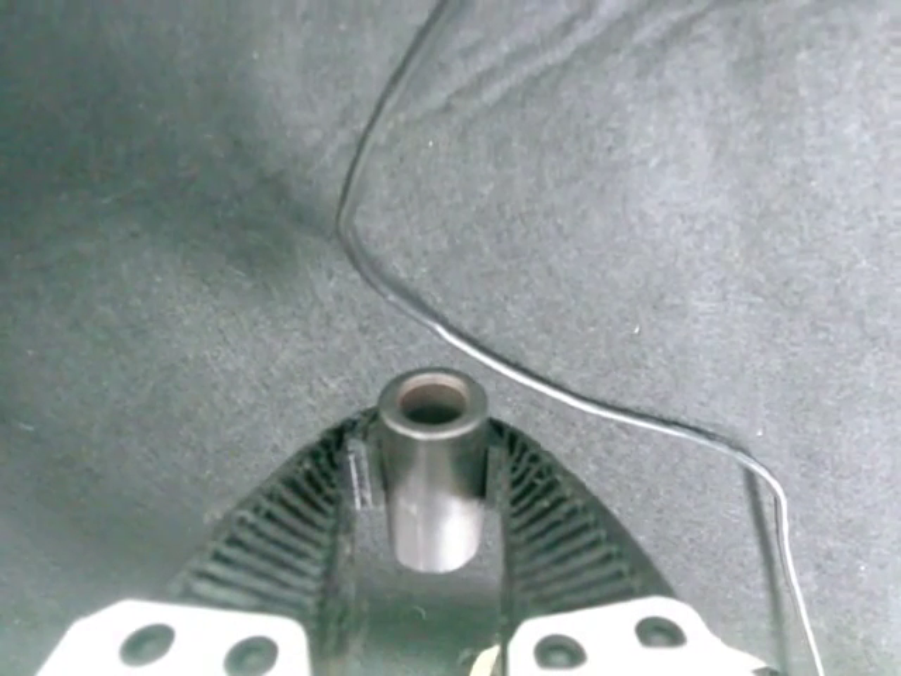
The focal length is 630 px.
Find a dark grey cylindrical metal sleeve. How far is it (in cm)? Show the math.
Pixel: (432, 409)
Edges: (383, 471), (484, 471)
Size in pixels = 484 - 383 = 101 px
Real size ≈ 1.9 cm
Distance = focal length · real size / size in pixels = 630 · 1.9 / 101 = 11.9 cm
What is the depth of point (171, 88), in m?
0.146
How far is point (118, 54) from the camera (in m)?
0.143
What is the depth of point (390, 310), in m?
0.177
